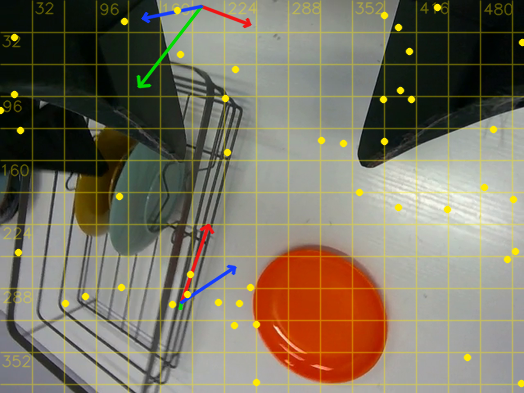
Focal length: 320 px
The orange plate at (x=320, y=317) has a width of fifteen centimetres.
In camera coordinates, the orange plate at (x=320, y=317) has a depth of thirty-six centimetres.
